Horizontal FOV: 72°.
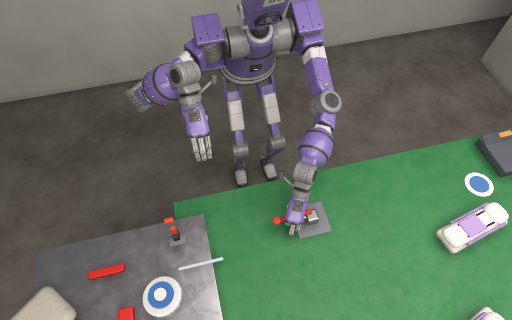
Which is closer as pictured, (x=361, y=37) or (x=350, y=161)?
(x=350, y=161)

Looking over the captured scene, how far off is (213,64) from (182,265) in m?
0.770

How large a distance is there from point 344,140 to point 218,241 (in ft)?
4.901

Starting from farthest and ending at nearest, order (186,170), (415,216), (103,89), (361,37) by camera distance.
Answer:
(361,37) → (103,89) → (186,170) → (415,216)

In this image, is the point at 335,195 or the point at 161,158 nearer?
the point at 335,195

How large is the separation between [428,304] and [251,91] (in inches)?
77.79

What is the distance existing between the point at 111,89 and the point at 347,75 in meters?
1.887

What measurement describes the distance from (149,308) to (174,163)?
4.453 feet

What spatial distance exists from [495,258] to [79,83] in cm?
282.4

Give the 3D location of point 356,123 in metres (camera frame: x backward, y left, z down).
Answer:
(-2.580, -0.739, -0.268)

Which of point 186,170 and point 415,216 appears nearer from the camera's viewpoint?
point 415,216

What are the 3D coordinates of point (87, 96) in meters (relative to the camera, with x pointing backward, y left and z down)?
(-2.726, 1.309, -0.493)

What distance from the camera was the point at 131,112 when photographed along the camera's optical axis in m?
2.639

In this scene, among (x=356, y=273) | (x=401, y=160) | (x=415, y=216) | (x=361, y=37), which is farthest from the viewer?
(x=361, y=37)

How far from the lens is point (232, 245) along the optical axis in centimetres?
128.6

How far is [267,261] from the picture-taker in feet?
4.116

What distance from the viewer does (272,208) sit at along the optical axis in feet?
4.480

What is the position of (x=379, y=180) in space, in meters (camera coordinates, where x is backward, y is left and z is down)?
(-1.432, -0.504, 0.084)

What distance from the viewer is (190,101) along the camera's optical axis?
992mm

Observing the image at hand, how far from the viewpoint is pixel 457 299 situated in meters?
1.185

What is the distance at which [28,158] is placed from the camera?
95.25 inches

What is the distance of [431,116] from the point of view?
261.5 cm

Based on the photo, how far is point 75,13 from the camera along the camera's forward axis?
2.260 m
